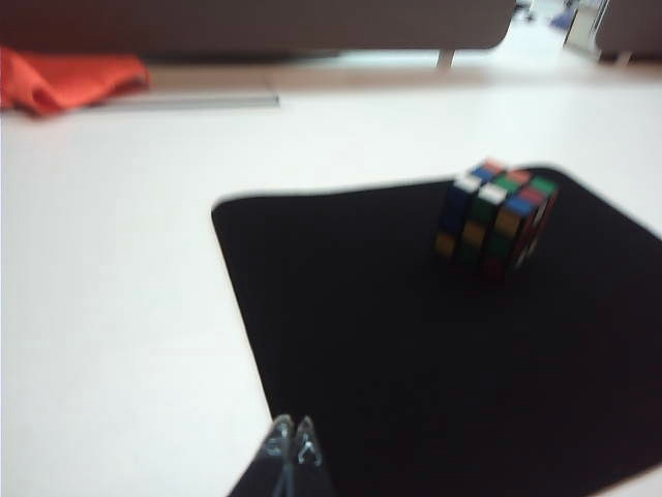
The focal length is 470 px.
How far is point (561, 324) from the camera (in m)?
0.307
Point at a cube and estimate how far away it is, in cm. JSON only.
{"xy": [498, 207], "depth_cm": 30.8}
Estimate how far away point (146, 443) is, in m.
0.220
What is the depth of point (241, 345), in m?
0.271
